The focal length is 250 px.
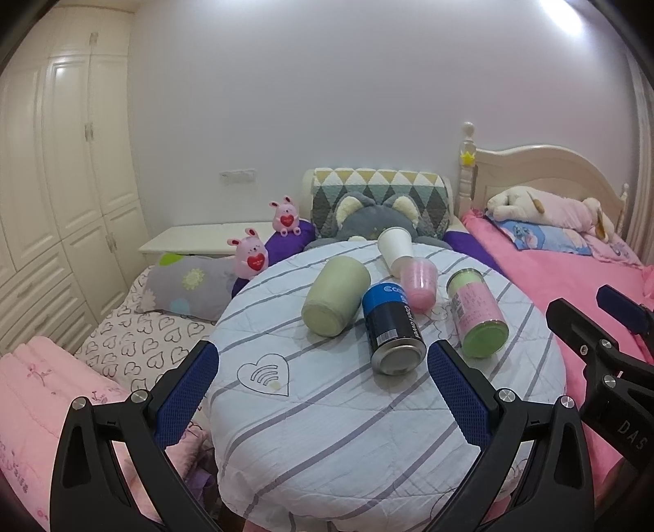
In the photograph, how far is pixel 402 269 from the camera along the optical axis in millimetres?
390

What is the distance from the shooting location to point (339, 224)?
1075mm

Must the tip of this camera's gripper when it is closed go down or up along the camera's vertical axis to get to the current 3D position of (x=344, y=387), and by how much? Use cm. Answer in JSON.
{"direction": "down", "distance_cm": 9.8}

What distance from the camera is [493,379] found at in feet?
0.773

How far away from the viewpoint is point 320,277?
354 mm

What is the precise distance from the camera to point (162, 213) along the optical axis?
1582 mm

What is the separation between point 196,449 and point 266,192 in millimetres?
1304

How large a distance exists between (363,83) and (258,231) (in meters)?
0.981

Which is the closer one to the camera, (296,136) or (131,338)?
(131,338)

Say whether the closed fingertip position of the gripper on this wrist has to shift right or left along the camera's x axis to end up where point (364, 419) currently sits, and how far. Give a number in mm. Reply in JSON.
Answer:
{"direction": "right", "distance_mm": 44}

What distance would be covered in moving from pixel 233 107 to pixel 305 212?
762mm

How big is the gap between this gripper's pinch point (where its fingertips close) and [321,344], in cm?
20.1

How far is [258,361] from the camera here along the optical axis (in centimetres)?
29.5

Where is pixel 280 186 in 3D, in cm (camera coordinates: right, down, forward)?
(-23.4, -47.0, 136.7)

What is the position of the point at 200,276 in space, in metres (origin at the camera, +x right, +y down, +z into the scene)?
(-0.547, 0.030, 1.049)

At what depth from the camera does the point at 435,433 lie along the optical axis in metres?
0.195

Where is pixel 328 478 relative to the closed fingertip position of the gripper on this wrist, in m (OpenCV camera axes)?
(0.006, 0.152, 0.037)

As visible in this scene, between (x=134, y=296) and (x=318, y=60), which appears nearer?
(x=318, y=60)

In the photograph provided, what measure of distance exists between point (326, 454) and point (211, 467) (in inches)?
19.56

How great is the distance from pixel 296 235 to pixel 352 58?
94.7 cm

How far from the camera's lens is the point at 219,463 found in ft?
0.692

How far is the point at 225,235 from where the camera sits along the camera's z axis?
1381mm

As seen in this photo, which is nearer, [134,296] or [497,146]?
[497,146]

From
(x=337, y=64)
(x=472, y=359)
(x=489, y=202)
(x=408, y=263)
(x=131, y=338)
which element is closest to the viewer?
(x=472, y=359)

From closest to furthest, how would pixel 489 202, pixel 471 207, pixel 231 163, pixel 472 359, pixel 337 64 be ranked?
pixel 472 359
pixel 337 64
pixel 489 202
pixel 471 207
pixel 231 163

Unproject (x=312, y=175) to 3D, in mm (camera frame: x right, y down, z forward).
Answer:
(-49, -468, 1203)

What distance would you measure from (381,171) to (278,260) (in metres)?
0.709
